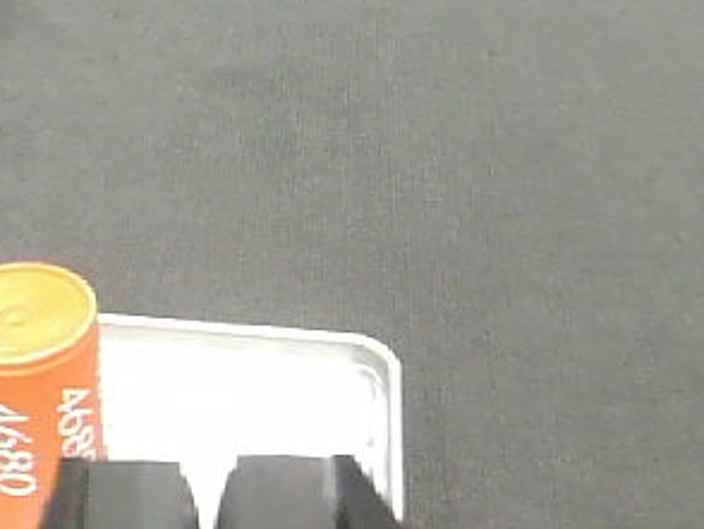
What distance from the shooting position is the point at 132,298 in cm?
45.5

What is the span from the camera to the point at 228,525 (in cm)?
10.1

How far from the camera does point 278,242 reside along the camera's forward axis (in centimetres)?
49.0

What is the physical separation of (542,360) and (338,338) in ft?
0.245

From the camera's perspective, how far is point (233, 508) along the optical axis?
103mm

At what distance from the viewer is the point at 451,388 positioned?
43.1 cm

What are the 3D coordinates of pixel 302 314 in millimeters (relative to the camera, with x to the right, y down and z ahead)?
(-19, 19, 457)

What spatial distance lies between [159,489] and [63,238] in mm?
392

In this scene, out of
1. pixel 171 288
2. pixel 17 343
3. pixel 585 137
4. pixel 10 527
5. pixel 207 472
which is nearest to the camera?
pixel 17 343

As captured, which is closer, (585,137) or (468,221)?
(468,221)

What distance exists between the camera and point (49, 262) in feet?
1.533

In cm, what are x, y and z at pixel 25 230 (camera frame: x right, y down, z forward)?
(-13.6, -1.4, 48.2)

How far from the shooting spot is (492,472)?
1.319 feet

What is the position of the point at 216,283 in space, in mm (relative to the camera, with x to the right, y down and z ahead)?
(-53, 8, 466)

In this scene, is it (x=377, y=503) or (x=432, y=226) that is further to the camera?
(x=432, y=226)

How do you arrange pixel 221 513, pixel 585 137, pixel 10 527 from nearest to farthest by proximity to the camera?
pixel 221 513 → pixel 10 527 → pixel 585 137

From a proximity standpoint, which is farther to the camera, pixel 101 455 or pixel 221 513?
pixel 101 455

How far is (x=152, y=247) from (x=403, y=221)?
10.8cm

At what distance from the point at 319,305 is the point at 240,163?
0.102 metres

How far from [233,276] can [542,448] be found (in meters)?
0.136

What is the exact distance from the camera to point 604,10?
679 millimetres

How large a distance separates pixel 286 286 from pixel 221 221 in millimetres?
50

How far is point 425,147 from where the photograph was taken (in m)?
0.556
